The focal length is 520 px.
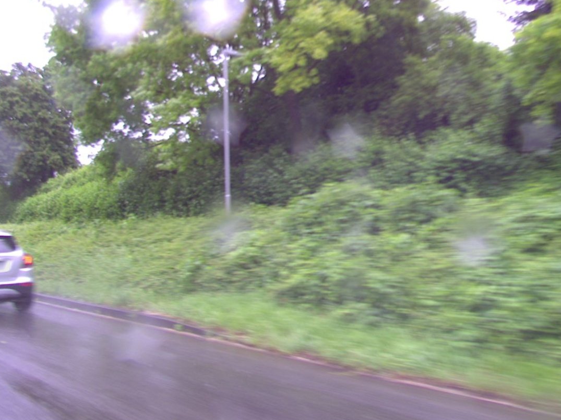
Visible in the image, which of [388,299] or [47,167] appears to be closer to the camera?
[388,299]

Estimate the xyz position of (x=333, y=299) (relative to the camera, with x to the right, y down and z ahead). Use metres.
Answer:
(0.76, 1.23, 7.27)

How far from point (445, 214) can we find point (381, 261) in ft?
5.26

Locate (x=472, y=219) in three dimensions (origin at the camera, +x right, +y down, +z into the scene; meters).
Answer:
(3.15, 0.14, 8.21)

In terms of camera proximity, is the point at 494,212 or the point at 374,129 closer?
the point at 494,212

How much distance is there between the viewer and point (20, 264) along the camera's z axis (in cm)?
926

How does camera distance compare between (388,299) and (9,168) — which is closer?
(388,299)

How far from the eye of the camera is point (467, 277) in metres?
6.00

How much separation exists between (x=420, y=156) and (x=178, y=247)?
6.82m

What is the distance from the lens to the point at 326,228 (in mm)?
9222

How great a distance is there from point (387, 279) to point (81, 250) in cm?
1272

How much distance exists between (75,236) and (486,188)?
1434 centimetres

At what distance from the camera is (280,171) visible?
19.0 m

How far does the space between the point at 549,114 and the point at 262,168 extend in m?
10.2

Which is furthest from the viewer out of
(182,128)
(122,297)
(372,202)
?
(182,128)

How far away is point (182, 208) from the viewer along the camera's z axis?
23672 mm

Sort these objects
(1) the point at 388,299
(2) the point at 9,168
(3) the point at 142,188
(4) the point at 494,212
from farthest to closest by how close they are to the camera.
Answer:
(2) the point at 9,168 > (3) the point at 142,188 > (4) the point at 494,212 > (1) the point at 388,299

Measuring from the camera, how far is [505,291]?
549 cm

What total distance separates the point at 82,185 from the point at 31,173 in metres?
8.40

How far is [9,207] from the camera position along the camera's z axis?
42012 millimetres

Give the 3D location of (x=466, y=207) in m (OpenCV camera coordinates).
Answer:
(3.28, -0.04, 8.80)

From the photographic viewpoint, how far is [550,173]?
1338 centimetres

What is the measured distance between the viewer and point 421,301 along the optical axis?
6.35 metres
